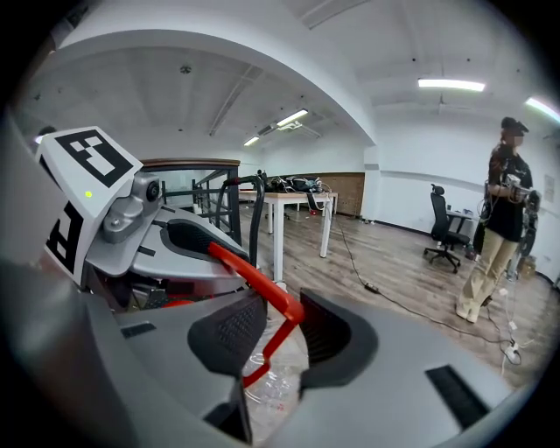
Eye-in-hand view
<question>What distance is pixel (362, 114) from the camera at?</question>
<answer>Around 6.6 feet.</answer>
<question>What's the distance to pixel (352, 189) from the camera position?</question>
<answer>Around 12.4 feet.</answer>
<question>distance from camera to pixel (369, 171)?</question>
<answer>Around 10.3 feet.</answer>
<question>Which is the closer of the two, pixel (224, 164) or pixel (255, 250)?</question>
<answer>Pixel (255, 250).</answer>
